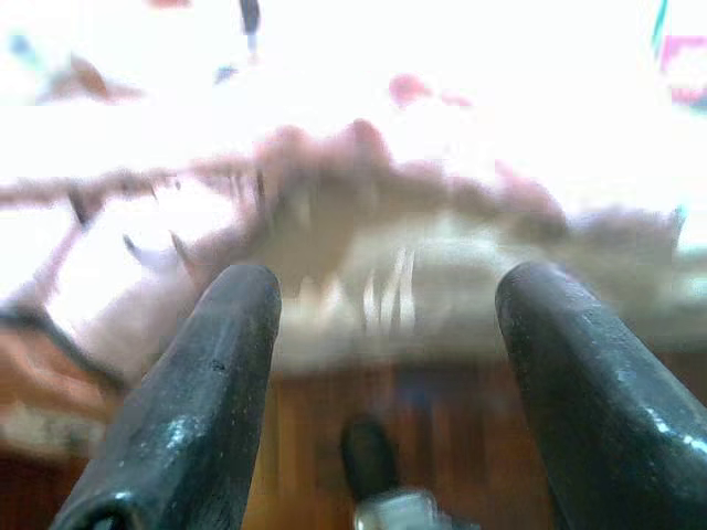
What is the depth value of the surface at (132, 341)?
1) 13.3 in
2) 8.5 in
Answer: 2
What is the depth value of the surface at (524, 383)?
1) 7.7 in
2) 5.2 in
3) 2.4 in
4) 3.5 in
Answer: 4
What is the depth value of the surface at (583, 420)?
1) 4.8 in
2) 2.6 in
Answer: 2
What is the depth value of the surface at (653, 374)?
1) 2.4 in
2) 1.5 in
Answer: 1
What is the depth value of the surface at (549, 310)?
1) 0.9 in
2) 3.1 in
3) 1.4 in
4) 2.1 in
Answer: 2
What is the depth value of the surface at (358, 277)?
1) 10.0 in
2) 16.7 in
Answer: 1
